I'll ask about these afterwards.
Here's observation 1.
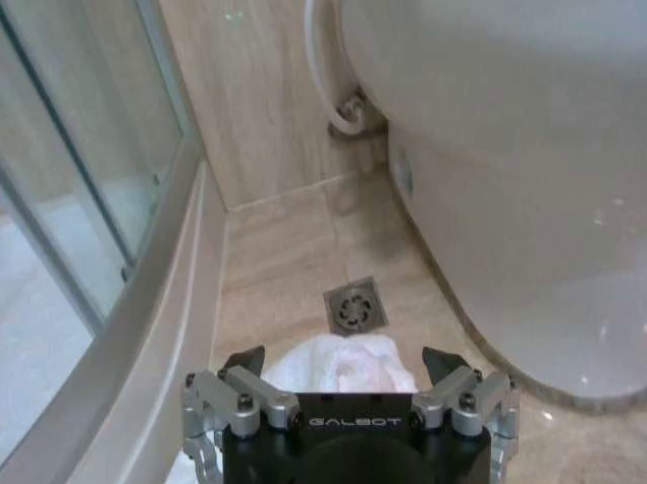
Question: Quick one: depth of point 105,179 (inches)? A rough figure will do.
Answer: 17in

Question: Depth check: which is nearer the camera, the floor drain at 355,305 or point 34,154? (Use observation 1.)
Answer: point 34,154

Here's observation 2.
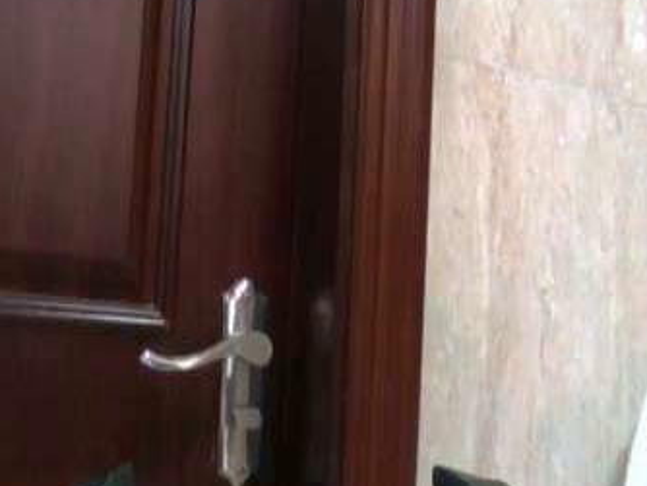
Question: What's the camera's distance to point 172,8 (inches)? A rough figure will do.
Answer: 23in

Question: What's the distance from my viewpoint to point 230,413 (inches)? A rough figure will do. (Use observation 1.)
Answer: 5in

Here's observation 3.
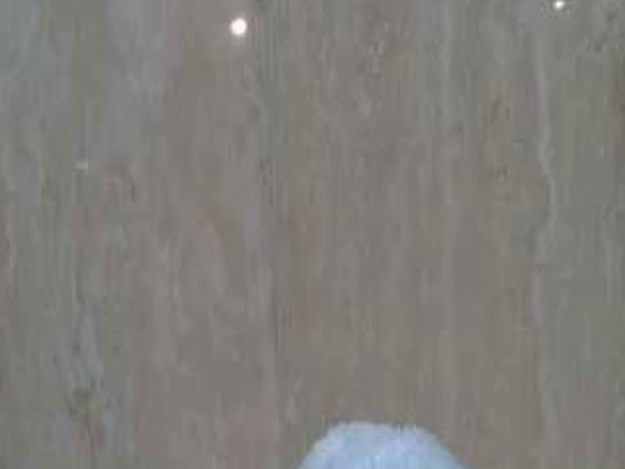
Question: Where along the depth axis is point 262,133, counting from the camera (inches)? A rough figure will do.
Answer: 11in

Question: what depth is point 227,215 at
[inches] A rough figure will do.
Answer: 11in

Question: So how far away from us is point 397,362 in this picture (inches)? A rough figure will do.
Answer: 11in

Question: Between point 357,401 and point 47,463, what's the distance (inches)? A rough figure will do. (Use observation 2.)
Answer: 10in

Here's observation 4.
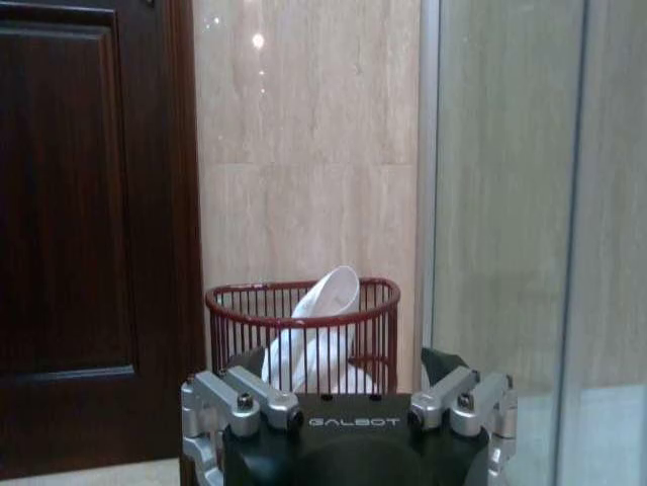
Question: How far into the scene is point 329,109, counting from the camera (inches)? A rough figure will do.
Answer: 28in

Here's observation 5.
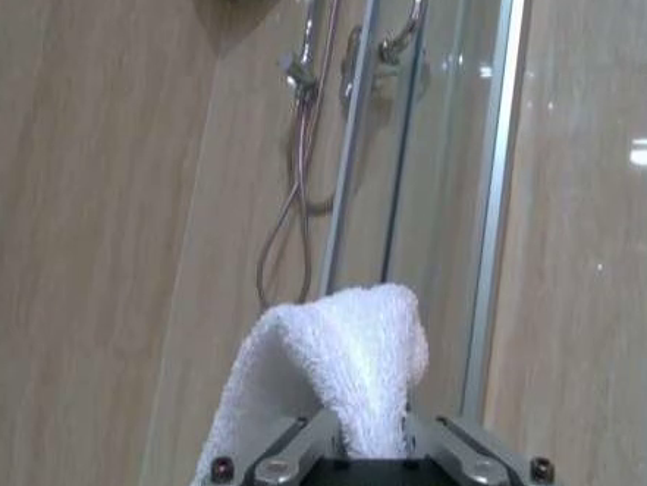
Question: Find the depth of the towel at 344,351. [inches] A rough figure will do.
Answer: 8in

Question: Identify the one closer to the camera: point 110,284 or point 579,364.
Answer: point 579,364

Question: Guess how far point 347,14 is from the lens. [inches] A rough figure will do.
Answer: 44in

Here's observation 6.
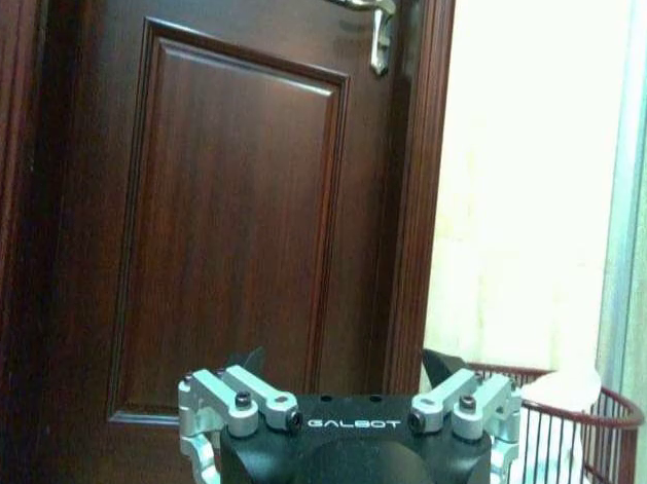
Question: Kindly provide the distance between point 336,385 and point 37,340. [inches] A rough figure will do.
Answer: 23in

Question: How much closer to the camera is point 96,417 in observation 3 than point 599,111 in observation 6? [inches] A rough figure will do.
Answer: 20in

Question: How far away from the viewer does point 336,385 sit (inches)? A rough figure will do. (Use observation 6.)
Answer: 30in

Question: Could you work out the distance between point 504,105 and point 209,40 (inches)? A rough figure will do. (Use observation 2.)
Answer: 11in

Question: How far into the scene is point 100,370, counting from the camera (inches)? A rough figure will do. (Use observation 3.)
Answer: 11in

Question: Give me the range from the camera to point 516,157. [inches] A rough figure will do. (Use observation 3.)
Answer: 12in

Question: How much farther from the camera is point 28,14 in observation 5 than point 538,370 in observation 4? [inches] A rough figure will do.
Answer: 6in

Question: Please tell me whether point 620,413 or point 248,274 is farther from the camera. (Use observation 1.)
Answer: point 248,274

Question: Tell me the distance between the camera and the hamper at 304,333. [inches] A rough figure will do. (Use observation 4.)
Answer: 20in

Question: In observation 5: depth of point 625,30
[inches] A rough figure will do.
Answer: 31in

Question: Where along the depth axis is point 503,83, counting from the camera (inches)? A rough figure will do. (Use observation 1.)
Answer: 10in

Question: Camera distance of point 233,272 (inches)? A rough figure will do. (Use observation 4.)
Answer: 27in

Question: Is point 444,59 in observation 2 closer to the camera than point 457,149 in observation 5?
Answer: yes

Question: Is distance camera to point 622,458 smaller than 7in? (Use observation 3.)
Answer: no

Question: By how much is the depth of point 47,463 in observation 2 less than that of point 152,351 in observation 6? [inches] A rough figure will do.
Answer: 7in

